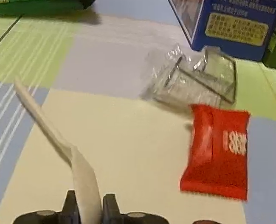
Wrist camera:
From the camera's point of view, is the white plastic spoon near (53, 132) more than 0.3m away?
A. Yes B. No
B. No
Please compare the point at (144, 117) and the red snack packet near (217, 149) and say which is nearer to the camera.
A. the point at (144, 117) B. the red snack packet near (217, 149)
B. the red snack packet near (217, 149)
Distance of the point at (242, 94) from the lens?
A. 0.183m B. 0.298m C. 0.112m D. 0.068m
B. 0.298m
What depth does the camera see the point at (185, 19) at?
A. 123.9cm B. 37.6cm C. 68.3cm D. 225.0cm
B. 37.6cm
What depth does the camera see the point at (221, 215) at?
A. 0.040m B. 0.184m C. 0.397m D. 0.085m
B. 0.184m
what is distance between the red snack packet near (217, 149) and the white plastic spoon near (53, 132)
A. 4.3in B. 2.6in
A. 4.3in
